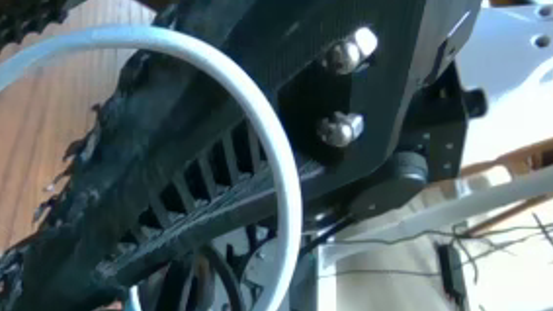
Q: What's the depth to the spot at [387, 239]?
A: About 225.3 centimeters.
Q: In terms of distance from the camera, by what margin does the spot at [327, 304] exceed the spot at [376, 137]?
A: That's about 178.8 centimeters.
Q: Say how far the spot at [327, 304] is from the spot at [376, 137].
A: That's roughly 184.6 centimeters.
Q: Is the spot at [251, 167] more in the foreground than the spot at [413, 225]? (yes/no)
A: Yes.
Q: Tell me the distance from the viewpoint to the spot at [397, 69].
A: Approximately 10.0 centimeters.
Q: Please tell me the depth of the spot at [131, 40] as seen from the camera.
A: The camera is 7.8 centimeters from the spot at [131, 40].
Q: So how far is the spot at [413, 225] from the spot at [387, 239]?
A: That's roughly 10.6 centimeters.
